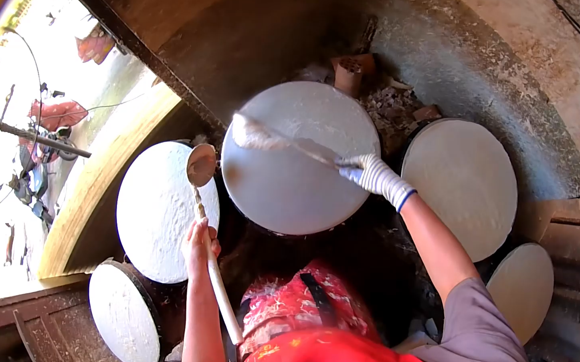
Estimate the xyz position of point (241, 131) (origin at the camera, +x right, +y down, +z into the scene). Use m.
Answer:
(-0.118, -0.119, 0.576)

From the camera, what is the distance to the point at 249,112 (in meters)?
0.588

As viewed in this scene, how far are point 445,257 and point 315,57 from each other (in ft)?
3.186

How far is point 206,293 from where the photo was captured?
0.361 metres

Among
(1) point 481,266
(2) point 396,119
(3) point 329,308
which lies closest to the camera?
(3) point 329,308

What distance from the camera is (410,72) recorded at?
2.670 feet

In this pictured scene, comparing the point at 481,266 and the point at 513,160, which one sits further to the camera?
the point at 513,160

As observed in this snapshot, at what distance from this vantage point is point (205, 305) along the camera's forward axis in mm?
351

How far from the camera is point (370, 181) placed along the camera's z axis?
441 mm

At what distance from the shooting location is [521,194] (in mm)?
610

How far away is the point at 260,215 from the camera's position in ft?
1.814

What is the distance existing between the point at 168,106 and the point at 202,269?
92.0 cm

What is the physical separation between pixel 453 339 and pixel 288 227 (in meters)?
0.398

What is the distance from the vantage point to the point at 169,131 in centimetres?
113.6

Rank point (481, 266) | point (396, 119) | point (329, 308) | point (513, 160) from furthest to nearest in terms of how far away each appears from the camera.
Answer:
point (396, 119)
point (513, 160)
point (481, 266)
point (329, 308)

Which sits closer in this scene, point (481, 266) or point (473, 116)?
point (481, 266)

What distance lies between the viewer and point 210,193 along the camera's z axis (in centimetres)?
58.6

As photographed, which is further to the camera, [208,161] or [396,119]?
[396,119]

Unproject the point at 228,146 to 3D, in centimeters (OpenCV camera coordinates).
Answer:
(-15.1, -8.6, 58.9)

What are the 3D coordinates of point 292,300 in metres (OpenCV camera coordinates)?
(-0.001, 0.244, 0.464)

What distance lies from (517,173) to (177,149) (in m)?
1.096

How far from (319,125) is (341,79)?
0.425 meters

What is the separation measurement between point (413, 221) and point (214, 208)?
0.444 metres
